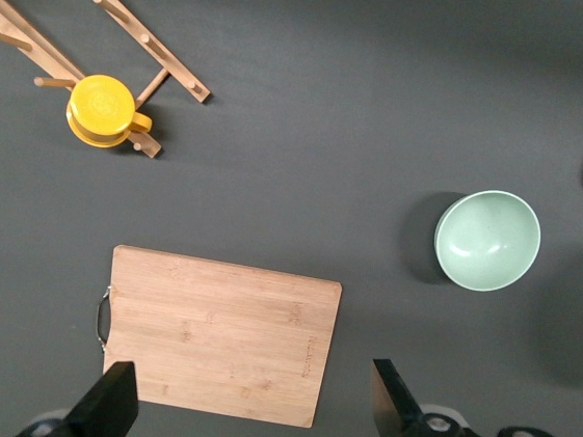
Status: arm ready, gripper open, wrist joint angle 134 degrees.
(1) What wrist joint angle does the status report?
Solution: The wrist joint angle is 134 degrees.
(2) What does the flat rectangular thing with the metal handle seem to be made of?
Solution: Wood or bamboo
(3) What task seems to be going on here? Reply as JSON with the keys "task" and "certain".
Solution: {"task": "possibly moving or arranging kitchen items on a table, with nothing held yet", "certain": false}
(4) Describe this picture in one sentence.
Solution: A gripper's two dark fingers show at the bottom edge over a grey surface holding a wooden cutting board, a pale green bowl, and a yellow cup on a wooden peg rack.
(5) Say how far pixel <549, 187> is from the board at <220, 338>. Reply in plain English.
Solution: Just about 52 cm.
